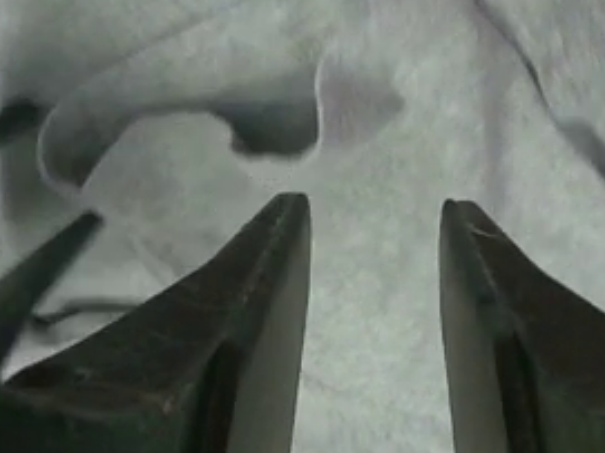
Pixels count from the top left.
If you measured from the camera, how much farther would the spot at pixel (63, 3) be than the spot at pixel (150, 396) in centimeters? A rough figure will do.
19

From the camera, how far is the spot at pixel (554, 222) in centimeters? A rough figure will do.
24

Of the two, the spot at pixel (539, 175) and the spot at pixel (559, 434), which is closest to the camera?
spot at pixel (559, 434)

